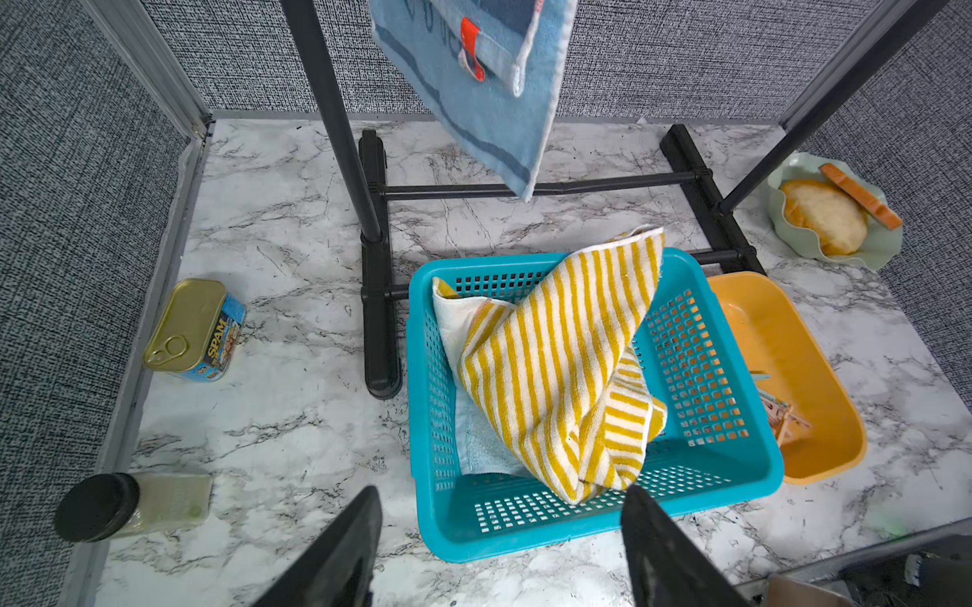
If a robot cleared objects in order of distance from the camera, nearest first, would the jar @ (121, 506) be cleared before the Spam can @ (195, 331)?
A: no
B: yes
B
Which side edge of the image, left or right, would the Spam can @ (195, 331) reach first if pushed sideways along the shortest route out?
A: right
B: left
B
